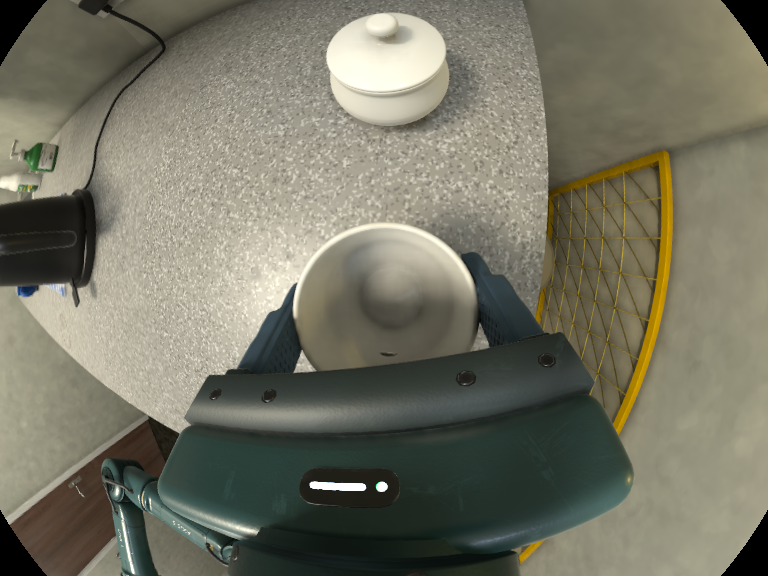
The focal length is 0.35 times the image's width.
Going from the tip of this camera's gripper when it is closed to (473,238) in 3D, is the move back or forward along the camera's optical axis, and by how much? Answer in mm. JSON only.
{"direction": "forward", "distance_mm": 49}

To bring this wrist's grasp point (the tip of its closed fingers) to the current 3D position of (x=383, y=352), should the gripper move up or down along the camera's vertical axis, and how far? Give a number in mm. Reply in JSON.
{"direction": "down", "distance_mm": 44}

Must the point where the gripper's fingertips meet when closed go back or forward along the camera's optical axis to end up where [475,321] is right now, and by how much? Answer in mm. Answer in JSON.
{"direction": "back", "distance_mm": 37}

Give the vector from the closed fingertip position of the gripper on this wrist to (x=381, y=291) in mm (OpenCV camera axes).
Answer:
(-2, 6, 21)

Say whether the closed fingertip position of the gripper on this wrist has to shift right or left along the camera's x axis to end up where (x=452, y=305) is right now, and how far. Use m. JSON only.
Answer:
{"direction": "right", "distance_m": 0.038}

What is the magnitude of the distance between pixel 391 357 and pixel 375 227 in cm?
8.5

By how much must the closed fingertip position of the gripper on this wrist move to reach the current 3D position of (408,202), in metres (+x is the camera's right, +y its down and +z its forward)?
(0.019, -0.064, 0.050)

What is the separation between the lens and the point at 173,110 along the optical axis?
0.206 m

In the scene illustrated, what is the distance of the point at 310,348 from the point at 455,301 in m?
0.081

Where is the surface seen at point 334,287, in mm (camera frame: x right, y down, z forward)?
(-30, 0, 158)

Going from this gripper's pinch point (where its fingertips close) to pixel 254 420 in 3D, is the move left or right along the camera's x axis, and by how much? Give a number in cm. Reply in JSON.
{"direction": "left", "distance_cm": 3.3}

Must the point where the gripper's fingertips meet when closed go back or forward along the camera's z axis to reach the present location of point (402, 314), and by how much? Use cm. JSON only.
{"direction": "forward", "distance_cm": 2.2}

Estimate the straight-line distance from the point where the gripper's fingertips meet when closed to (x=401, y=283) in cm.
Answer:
2.2

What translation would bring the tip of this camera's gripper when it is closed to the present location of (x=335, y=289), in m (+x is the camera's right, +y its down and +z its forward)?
(-0.030, 0.004, 0.007)

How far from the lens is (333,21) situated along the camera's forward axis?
177 millimetres

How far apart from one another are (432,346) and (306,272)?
3.32 inches

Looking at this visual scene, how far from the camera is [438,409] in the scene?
0.051m

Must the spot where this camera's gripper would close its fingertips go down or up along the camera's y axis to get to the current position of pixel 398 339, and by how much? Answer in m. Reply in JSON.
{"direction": "down", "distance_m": 0.037}

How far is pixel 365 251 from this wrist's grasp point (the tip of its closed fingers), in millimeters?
21

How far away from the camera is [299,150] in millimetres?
203
